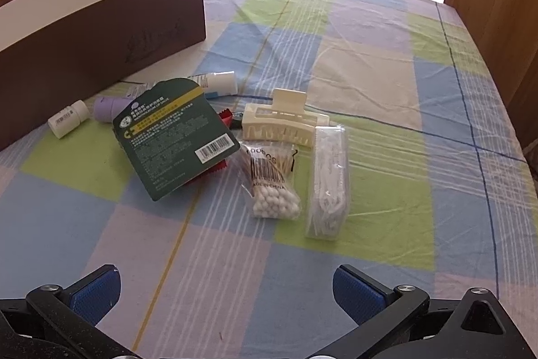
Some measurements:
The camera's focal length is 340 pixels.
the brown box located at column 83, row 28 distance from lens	335 millimeters.
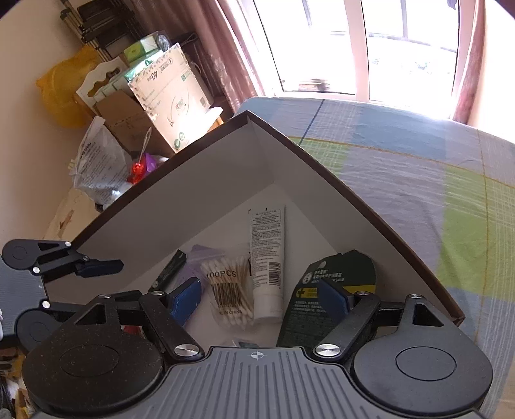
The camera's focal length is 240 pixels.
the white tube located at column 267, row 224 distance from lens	281 millimeters.
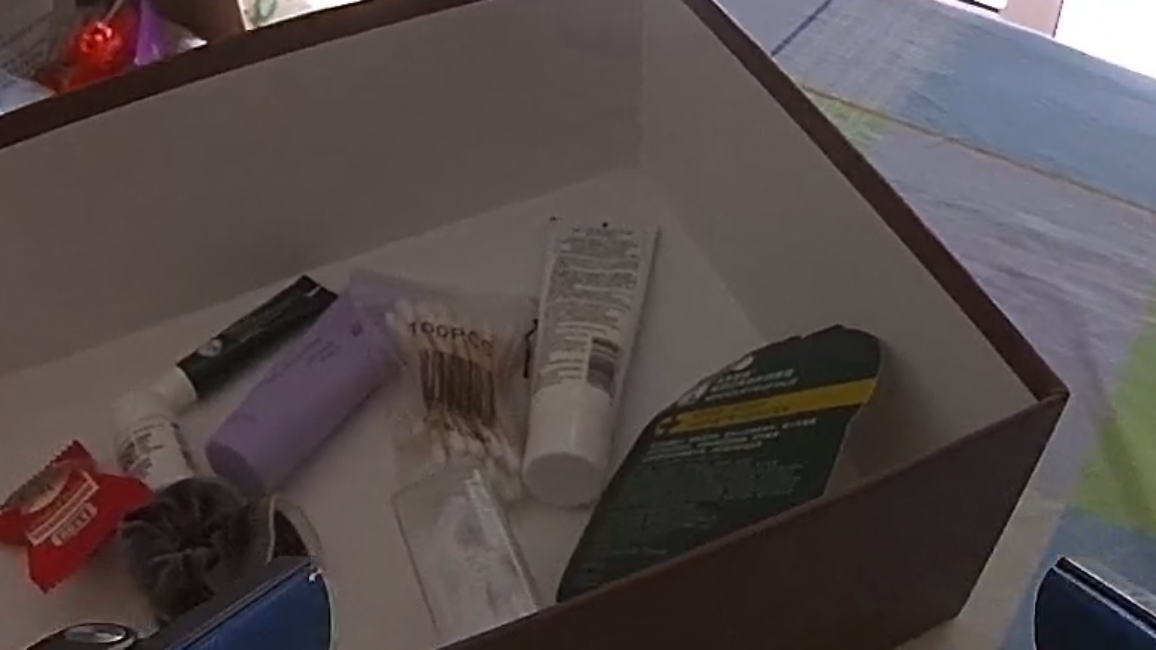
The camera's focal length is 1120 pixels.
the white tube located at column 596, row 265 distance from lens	437 millimeters.
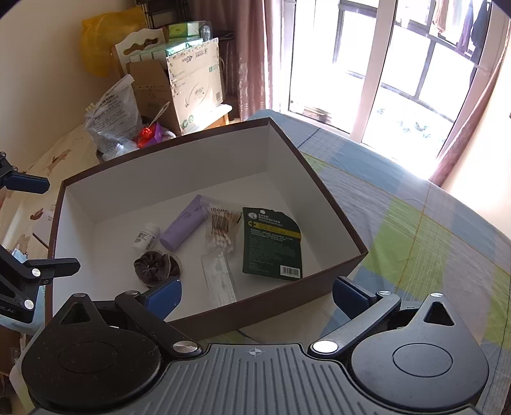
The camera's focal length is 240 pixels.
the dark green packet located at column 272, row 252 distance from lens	315 millimeters.
